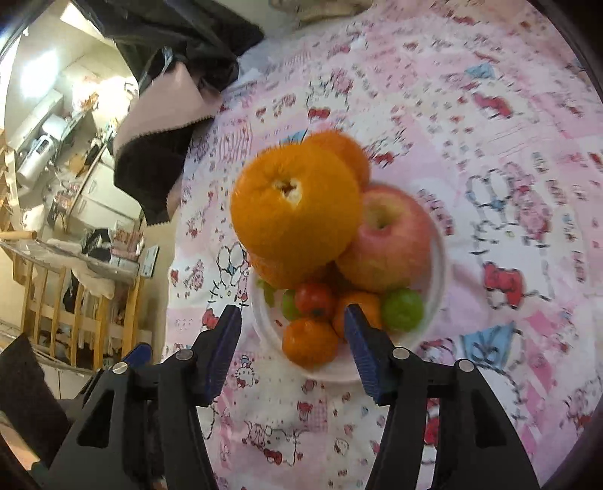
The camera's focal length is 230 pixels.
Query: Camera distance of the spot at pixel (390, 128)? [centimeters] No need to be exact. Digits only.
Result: 25
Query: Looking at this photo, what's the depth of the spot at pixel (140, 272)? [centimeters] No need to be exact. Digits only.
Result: 169
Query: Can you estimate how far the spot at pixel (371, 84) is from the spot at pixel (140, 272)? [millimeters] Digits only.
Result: 2055
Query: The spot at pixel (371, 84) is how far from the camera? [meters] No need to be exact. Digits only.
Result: 0.29
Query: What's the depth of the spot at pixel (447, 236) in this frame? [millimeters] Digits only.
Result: 173
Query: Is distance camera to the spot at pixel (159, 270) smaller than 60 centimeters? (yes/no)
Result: no
